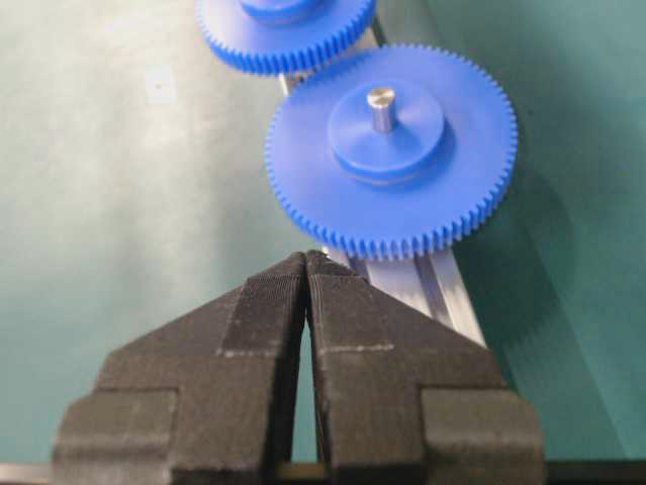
Find the larger gear and give the pixel.
Answer:
393,152
Which of the spot at pixel 377,174 and the spot at pixel 118,405 is the camera farther from?
Answer:
the spot at pixel 377,174
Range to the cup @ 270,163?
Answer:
I don't see the cup anywhere in the frame.
Do you think the spot at pixel 112,439 or the spot at pixel 319,113 is closer to the camera?
Answer:
the spot at pixel 112,439
